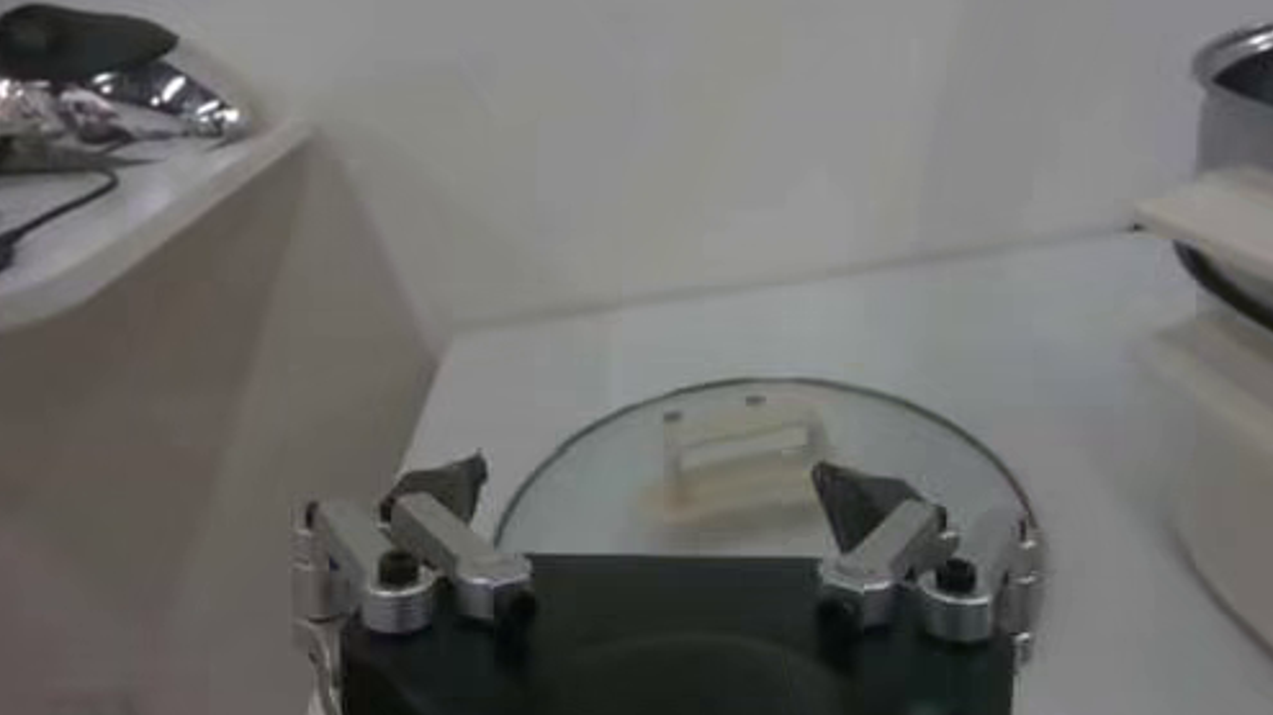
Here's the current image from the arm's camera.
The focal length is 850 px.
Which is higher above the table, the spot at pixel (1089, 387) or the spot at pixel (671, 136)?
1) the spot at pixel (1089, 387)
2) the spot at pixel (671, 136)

2

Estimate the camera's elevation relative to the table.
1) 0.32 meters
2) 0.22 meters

1

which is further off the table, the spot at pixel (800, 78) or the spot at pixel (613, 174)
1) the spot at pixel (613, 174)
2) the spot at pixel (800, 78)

2

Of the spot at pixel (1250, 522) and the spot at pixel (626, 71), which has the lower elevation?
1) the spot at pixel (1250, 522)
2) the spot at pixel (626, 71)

1

